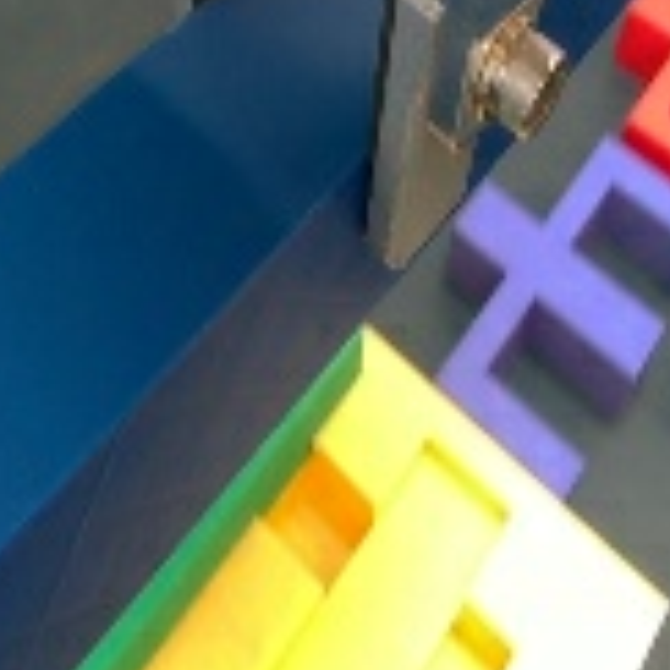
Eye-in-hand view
**Question:** What depth does the camera see the point at column 425, row 623 at?
**Answer:** Roughly 33.0 centimetres

**Question:** Along the viewing direction, how far away is the point at column 2, row 2?
**Answer:** Roughly 41.7 centimetres

**Question:** Quick sanity check: the point at column 255, row 315 more than 10 centimetres out from the camera?
**Answer:** Yes

**Question:** Estimate, in the real 3D scene, the distance from the point at column 425, row 623 to the point at column 96, row 497.
**Answer:** Roughly 23.1 centimetres

**Question:** ok so the point at column 387, row 447 and the point at column 529, row 310, which one is further away from the camera in this shot
**Answer:** The point at column 529, row 310

**Question:** Identify whichever of the point at column 96, row 497 and the point at column 337, row 573 lies farther from the camera.
**Answer:** The point at column 337, row 573

**Question:** In three-dimensional space, how far apart are the point at column 387, row 447 and the point at column 255, row 315?
**Answer:** Roughly 22.1 centimetres

